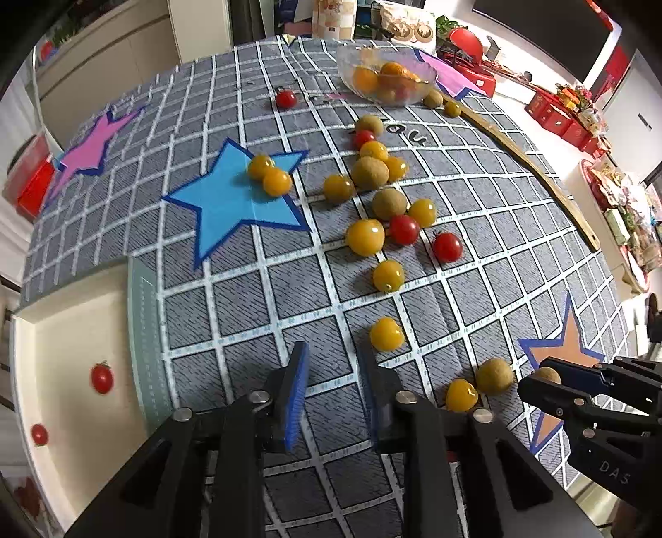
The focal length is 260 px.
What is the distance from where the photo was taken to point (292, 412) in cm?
7.3

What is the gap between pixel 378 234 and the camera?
156 millimetres

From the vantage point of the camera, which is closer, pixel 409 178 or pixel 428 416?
pixel 428 416

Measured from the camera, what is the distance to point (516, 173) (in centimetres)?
22.5

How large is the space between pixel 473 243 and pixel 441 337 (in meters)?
0.084

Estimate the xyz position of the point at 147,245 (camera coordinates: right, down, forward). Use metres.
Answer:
(-0.147, -0.029, 0.161)

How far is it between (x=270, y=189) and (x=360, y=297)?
0.326ft

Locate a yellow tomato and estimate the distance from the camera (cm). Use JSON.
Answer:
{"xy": [387, 334], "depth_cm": 14.1}

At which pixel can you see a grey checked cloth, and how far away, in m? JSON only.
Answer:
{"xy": [257, 315], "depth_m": 0.151}

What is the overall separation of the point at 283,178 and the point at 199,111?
0.627ft

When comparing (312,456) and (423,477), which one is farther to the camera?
(312,456)

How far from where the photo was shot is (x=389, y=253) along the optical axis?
17.2cm

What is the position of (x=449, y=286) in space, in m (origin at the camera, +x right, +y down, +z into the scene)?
(0.082, 0.003, 0.168)

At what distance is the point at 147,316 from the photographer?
129mm

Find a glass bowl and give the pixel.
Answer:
[428, 75]

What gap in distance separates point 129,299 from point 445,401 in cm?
20.2

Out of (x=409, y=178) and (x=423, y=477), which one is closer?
(x=423, y=477)

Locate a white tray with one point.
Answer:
(62,331)

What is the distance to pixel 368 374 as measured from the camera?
0.304 feet

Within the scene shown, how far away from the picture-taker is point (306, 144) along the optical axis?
207 mm

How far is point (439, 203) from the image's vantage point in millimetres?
193
